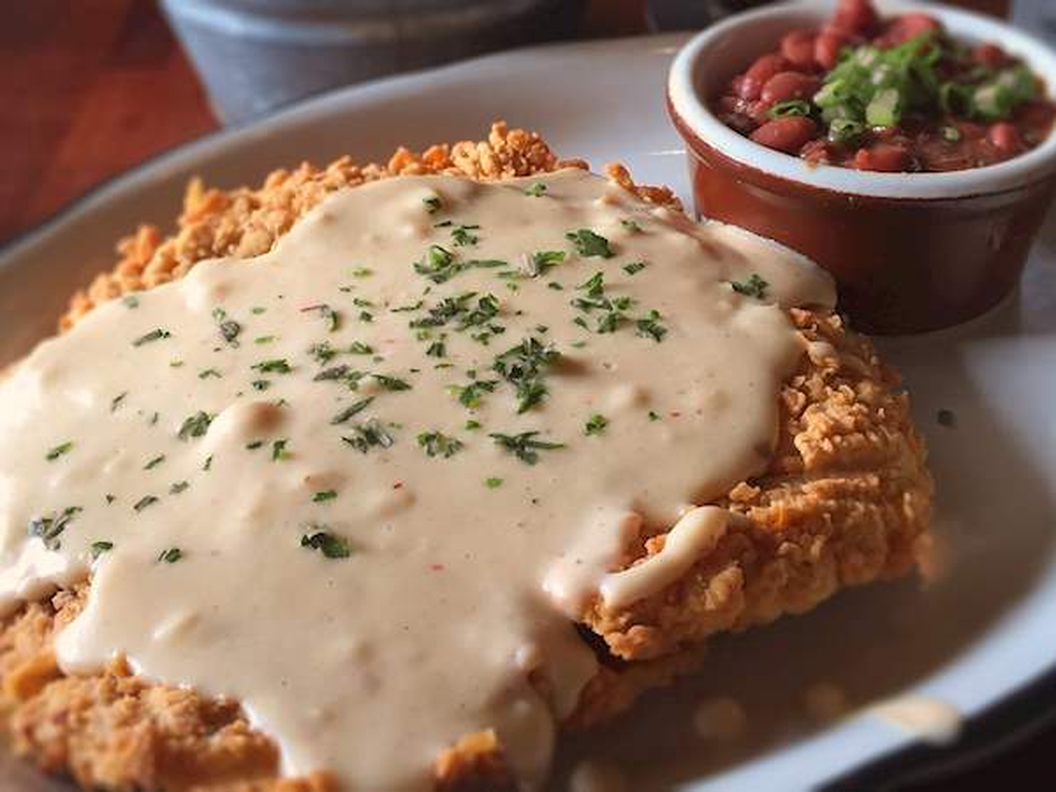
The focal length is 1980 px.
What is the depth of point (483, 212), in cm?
38.9
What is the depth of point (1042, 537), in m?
0.355
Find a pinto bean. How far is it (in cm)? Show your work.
Location: (785, 132)
Opposite edges: (752, 138), (817, 129)
Size in the image = sqrt((817 - 752)^2 + (138 - 129)^2) = 66 px
Actual size ≈ 1.3 cm
Distance from the camera = focal length * actual size / size in the image = 1980 * 1.3 / 66 = 39.0 cm
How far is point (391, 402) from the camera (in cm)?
34.8
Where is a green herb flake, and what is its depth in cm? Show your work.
Location: (523, 444)
Opposite edges: (488, 435), (562, 447)
Size in the image = sqrt((562 - 488)^2 + (447 - 435)^2) = 75 px
Actual size ≈ 1.3 cm
Distance from the camera = focal length * actual size / size in the image = 1980 * 1.3 / 75 = 34.3 cm
